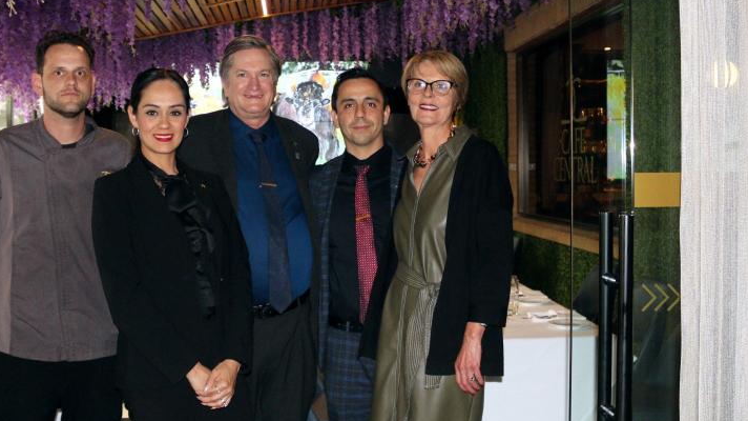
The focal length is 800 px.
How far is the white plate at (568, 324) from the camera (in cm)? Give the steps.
Opposite edges: (549, 318), (593, 327)
Actual size ~ 11.1 cm
Apparent size = sqrt((593 - 549)**2 + (327 - 318)**2) = 45 px
Depth = focal length * actual size / apparent size = 800 * 11.1 / 45 = 197.3 cm
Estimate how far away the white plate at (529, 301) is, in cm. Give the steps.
Opposite edges: (514, 299), (551, 302)
Actual size ~ 18.0 cm
Apparent size = sqrt((551 - 514)**2 + (302 - 299)**2) = 37 px
Depth = focal length * actual size / apparent size = 800 * 18.0 / 37 = 389.2 cm
